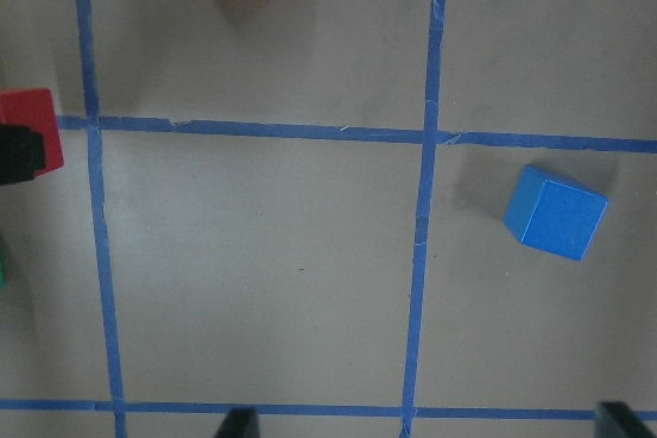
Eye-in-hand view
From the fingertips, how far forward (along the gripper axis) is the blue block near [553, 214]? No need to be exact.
22 centimeters
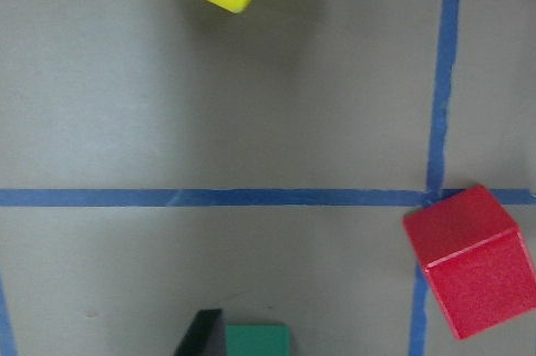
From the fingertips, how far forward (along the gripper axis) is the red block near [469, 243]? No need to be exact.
8 centimeters
